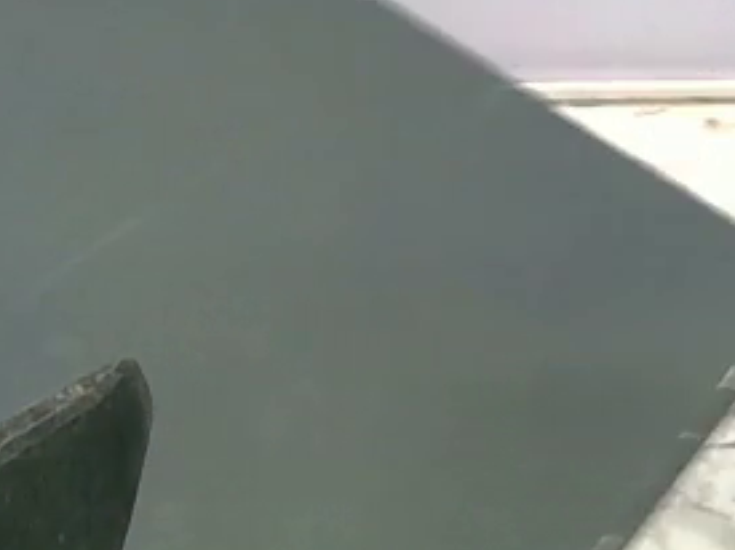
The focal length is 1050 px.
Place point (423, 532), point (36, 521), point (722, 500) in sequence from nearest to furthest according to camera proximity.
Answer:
point (36, 521) → point (423, 532) → point (722, 500)

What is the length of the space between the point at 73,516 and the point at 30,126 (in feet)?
0.60

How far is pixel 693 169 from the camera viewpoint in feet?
2.01

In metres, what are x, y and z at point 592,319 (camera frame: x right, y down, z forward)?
(0.051, 0.010, 0.233)

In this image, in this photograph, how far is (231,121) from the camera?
0.28 meters

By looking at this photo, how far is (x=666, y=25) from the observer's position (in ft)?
2.05

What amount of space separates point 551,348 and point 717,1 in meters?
0.45

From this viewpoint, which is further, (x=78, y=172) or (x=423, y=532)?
(x=78, y=172)

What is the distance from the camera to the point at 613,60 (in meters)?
0.66

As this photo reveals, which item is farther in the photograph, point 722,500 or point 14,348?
point 722,500

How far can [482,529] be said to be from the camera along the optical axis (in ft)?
0.72

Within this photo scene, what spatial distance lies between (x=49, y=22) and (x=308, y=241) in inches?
4.29

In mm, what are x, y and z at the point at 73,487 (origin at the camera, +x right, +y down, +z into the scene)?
(-35, 25, 130)

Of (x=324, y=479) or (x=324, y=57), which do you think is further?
(x=324, y=57)

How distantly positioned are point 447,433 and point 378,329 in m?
0.03

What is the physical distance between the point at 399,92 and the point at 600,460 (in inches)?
4.27

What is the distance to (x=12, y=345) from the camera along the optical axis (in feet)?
0.86

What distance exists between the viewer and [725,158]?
0.61 meters

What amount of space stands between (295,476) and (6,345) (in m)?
0.08

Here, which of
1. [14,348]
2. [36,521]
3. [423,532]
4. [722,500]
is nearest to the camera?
[36,521]

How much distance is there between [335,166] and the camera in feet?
0.87

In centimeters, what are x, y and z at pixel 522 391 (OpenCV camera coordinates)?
(3.4, 2.6, 23.0)

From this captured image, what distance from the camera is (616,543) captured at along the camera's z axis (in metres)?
0.21
